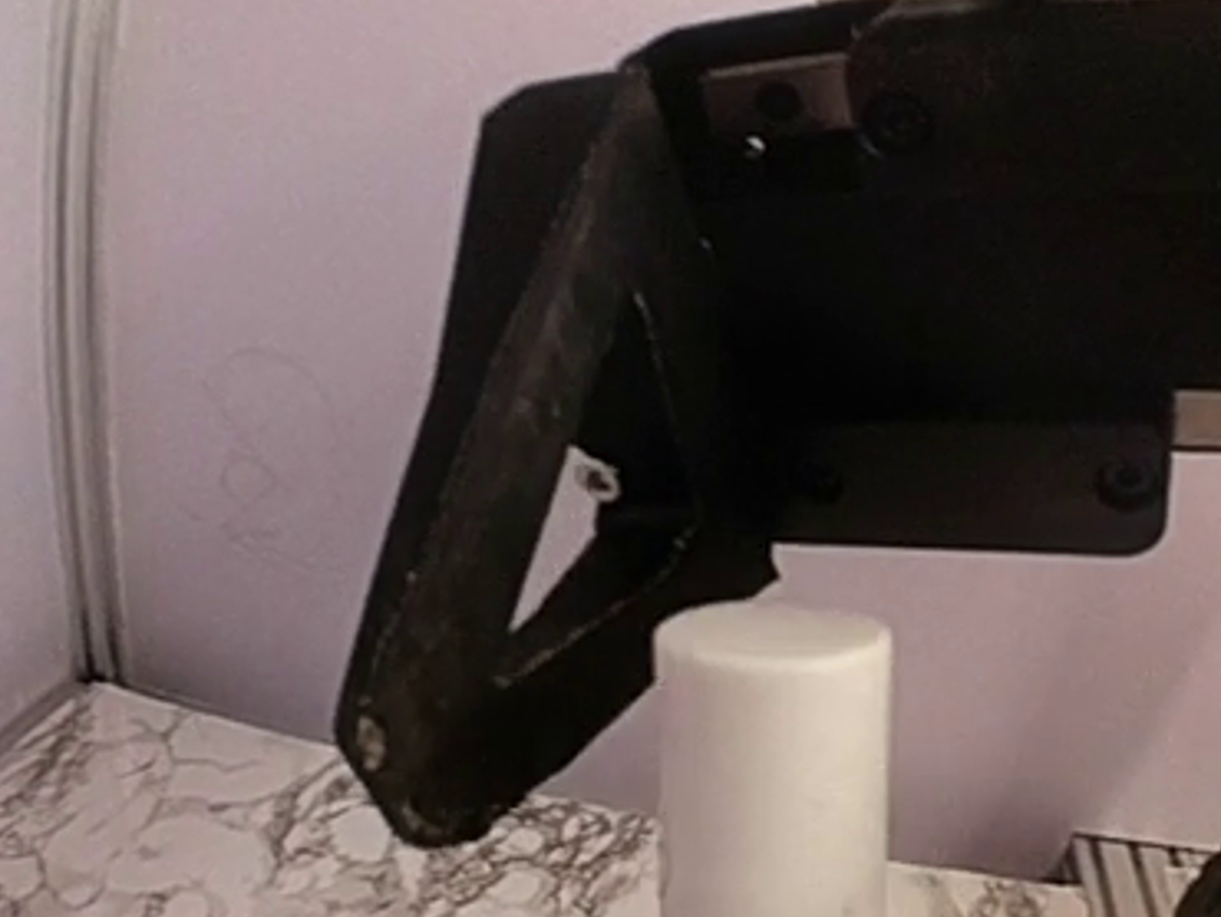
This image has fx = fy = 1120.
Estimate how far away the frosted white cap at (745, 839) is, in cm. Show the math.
Actual size ≈ 1.4 cm
Endpoints: (661, 839), (886, 839)
Size in the image = 886 − 661 = 225 px
Distance = focal length × actual size / size in the image = 1120 × 1.4 / 225 = 7.0 cm
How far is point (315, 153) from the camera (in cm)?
61.0
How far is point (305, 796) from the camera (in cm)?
64.1
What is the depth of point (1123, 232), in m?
0.118
